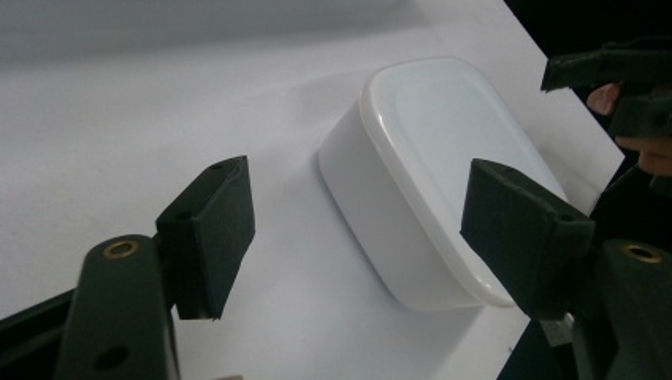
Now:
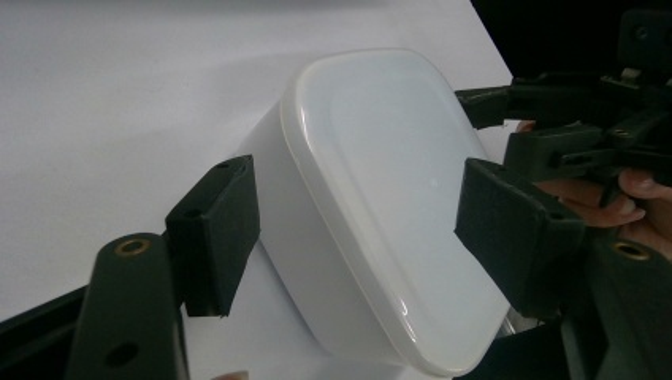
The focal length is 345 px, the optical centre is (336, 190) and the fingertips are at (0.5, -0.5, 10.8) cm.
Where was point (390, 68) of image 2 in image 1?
[440, 73]
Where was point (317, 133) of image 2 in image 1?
[389, 123]
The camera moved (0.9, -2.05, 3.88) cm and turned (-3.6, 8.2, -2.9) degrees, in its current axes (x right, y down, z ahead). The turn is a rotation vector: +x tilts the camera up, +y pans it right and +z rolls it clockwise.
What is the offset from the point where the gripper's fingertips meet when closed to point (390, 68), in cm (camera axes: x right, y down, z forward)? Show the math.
Match in image 1: (440, 73)
Lens distortion: small, but there's too little parallax to triangulate reliably
Estimated depth ≈ 15.2 cm
Right of the camera = (x − centre x) × depth ÷ focal length = (390 − 336) × 15.2 ÷ 345 = 2.4 cm
Down from the camera = (y − centre y) × depth ÷ focal length = (68 − 190) × 15.2 ÷ 345 = -5.4 cm
From the fingertips = (right, down, depth) − fingertips = (2.4, -5.4, 15.2) − (0.5, -0.5, 10.8) = (1.9, -4.9, 4.4) cm
If I closed now, would that point be between the fingertips? no
